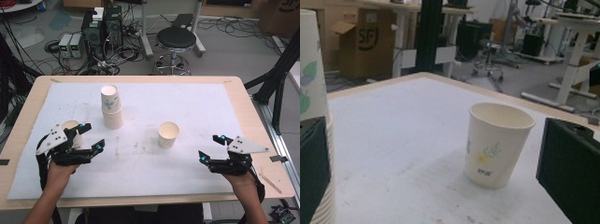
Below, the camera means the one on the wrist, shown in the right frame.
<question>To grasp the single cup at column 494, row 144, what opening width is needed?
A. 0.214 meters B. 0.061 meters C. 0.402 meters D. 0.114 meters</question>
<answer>B.</answer>
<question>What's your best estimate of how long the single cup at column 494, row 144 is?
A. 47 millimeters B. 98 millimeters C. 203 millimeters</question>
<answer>B.</answer>
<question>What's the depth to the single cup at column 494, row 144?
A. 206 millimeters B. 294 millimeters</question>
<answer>B.</answer>
